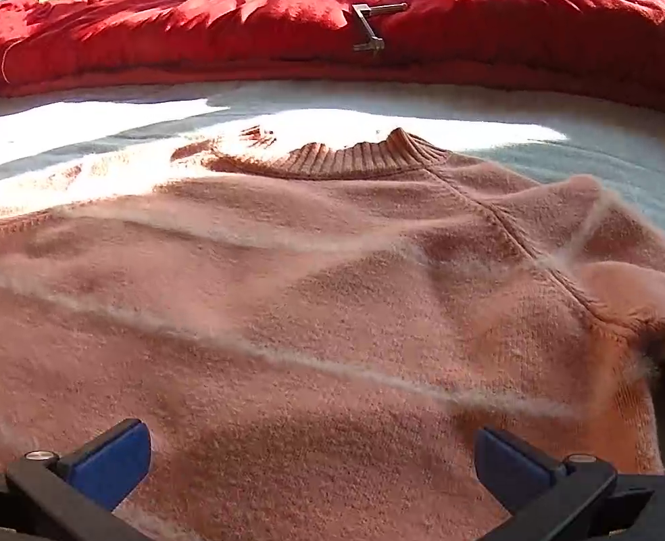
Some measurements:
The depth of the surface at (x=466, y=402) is 0.182 m.
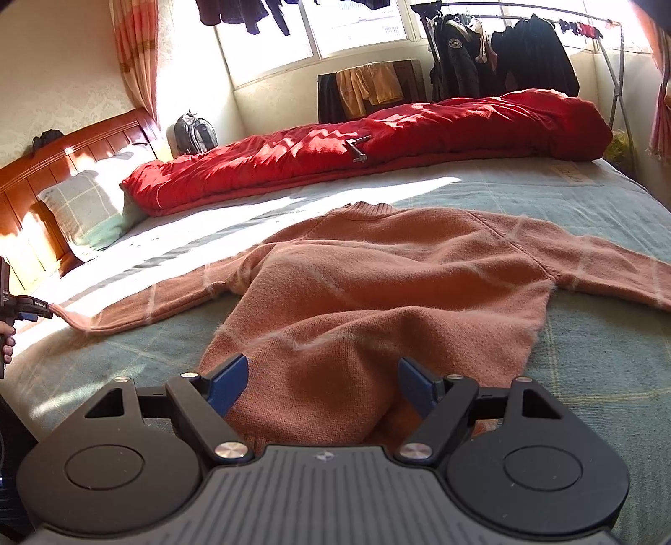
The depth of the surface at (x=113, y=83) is 1.153 m.
